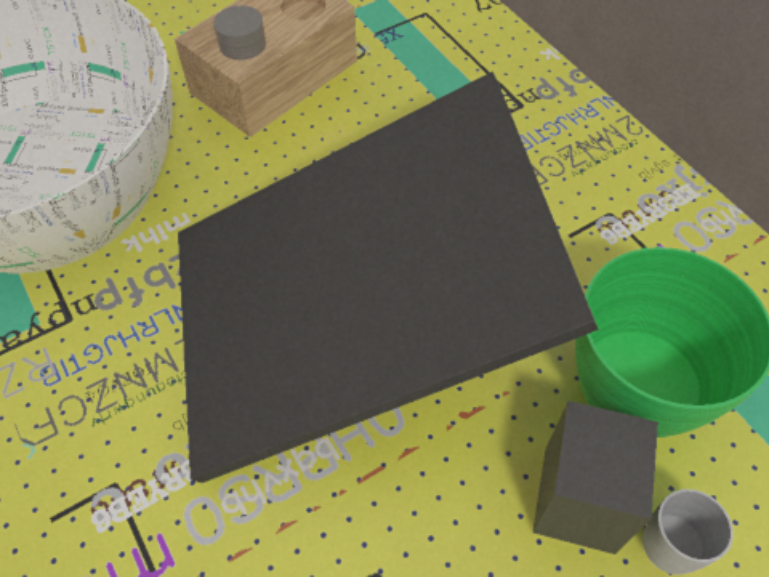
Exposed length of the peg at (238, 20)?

2.1 cm.

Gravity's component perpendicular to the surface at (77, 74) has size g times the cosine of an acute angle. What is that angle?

64°.

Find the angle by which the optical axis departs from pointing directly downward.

33°.

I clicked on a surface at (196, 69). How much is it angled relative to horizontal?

90°.

